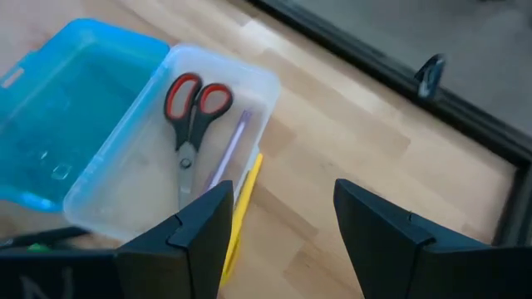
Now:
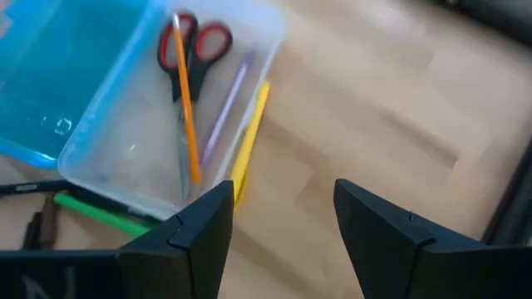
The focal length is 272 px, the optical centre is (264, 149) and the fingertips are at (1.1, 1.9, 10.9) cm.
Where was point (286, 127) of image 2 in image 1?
[277, 196]
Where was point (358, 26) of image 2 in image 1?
[344, 108]
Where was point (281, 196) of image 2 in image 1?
[270, 267]
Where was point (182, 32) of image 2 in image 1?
[188, 90]
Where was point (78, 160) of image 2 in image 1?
[83, 202]
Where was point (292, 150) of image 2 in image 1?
[283, 220]
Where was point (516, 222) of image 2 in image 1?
out of view
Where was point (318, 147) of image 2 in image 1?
[307, 219]
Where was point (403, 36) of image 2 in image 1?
[383, 122]
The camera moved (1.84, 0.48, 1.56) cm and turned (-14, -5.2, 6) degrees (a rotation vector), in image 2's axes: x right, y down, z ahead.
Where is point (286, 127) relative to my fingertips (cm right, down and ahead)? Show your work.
In image 1: (277, 196)
Lens distortion: small
Corrected for the turn = (277, 196) rotated by (14, 5.2, -6) degrees = (303, 126)
Shift in x = 303 - 286 = 17 px
Pixels from centre = 303 - 264 = 39 px
Depth = (focal length · move right - pixels from centre · move ahead) / shift = (272 · 1.84 - 39 · 1.56) / 17 = (500.48 - 60.84) / 17 = 439.64 / 17 = 25.9 cm
Right of the camera = (x - centre x) · depth / focal length = (286 - 264) · 25.9 / 272 = 2.1 cm
Down from the camera = (y - centre y) · depth / focal length = (127 - 149) · 25.9 / 272 = -2.1 cm
Offset = (right, down, depth) - fingertips = (2.1, -2.1, 25.9) - (1.1, 1.9, 10.9) = (1.0, -4.0, 15.0) cm
Between the fingers? no
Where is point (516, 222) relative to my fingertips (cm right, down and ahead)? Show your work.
In image 1: out of view, so can't triangulate
Estimated depth ≈ 22.3 cm
Right of the camera ≈ 21.0 cm
Down from the camera ≈ 6.1 cm
Offset = (right, down, depth) - fingertips = (21.0, 6.1, 22.3) - (1.1, 1.9, 10.9) = (19.9, 4.2, 11.4) cm
Between the fingers? no
